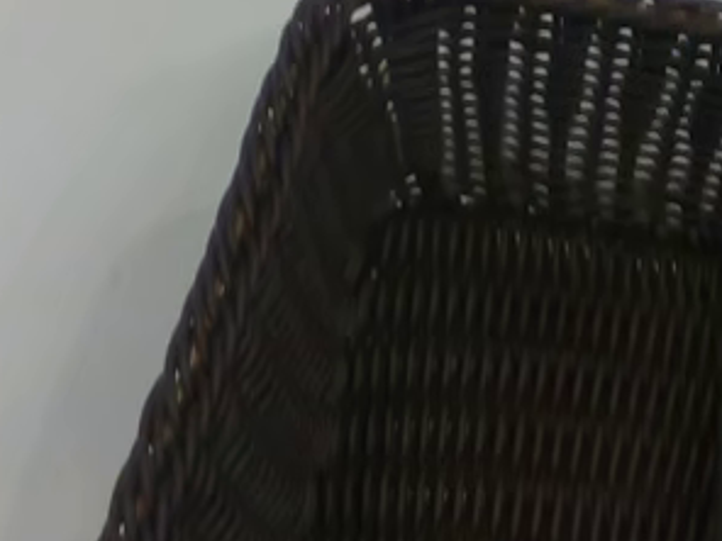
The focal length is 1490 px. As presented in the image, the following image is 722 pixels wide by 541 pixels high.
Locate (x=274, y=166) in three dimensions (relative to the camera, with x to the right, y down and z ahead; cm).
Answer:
(-2.5, -3.0, 43.5)

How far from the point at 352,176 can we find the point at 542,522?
127 mm

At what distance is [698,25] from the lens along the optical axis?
451mm

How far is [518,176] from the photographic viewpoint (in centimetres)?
52.0

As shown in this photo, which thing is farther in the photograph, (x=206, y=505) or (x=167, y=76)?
(x=167, y=76)

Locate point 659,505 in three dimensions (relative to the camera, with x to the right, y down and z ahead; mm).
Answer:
(93, 73, 464)

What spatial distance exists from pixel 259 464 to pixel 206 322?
0.168 feet

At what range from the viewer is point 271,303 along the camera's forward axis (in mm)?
436

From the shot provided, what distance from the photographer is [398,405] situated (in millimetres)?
491

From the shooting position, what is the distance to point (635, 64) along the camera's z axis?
1.541ft

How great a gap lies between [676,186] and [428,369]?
0.11 meters

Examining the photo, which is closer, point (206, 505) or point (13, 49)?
point (206, 505)

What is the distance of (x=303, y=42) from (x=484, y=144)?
0.294ft

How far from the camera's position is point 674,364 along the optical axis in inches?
19.31

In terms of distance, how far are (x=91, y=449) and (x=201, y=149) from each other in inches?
4.78

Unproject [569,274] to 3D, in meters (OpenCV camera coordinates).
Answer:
(0.071, 0.002, 0.510)

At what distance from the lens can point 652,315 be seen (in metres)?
0.50

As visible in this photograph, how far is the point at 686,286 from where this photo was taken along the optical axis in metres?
0.51

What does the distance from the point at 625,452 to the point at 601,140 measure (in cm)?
10.6

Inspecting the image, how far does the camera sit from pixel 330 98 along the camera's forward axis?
46.1cm
